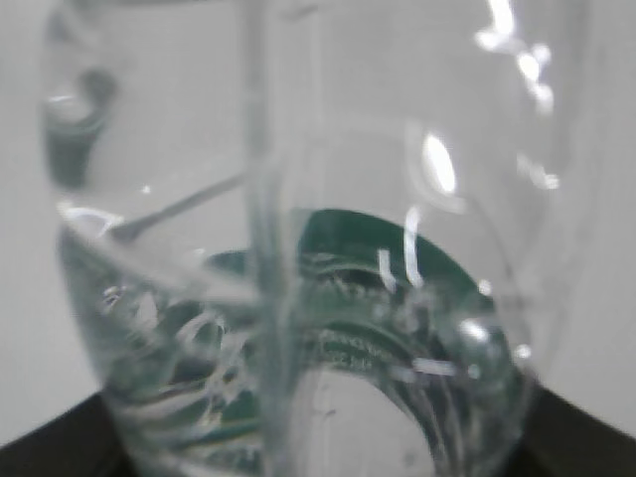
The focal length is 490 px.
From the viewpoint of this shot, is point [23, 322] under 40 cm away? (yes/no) Yes.
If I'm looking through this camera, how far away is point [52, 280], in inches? 12.8 in or so.
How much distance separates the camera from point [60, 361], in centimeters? It's roughly 32.4 cm from the lens.
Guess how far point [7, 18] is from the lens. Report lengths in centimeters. It's roughly 29.6 cm from the lens.
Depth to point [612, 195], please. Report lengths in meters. Close to 0.307 m.
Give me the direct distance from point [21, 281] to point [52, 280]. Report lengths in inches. 1.3 in or so.
